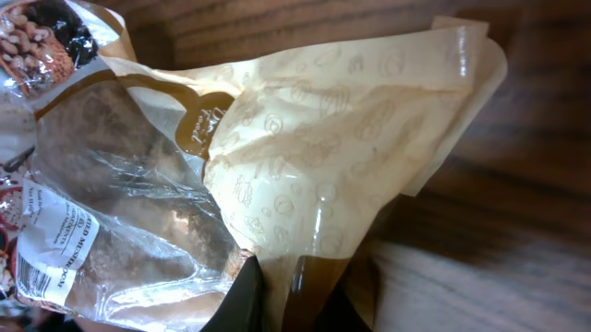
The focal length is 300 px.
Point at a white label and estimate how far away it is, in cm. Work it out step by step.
Location: (56, 239)
Edge pixels: (22, 293), (64, 198)
Size in the image = √((64 − 22)² + (293 − 198)²) = 104 px
Actual size ≈ 4.1 cm
Depth = focal length × actual size / size in the image = 300 × 4.1 / 104 = 11.8 cm
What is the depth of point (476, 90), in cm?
6.7
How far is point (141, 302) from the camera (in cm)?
11.7
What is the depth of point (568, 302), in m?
0.075
